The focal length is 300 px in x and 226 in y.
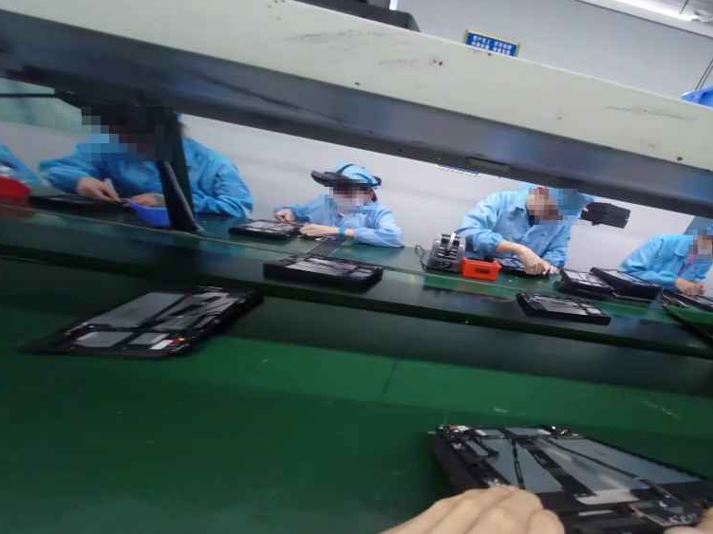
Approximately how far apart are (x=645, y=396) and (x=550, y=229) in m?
1.12

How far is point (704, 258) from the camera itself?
3.358 ft

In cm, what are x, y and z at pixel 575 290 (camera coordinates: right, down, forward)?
(69.4, 8.8, 82.7)

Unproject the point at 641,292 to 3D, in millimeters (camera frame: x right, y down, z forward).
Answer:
(1010, 104, 822)

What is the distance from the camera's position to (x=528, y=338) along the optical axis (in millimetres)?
1061

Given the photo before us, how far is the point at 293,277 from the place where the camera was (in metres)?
0.85

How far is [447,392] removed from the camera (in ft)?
1.27

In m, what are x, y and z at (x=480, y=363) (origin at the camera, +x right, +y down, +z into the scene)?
(0.468, 0.518, 1.111)

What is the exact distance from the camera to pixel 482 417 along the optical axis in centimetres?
33.0

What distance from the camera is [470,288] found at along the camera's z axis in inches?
38.17

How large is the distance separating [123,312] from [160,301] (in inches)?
2.18

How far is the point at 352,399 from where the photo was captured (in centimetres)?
39.4

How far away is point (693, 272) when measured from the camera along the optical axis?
1.03 meters

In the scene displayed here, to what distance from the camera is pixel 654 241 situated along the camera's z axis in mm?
1045
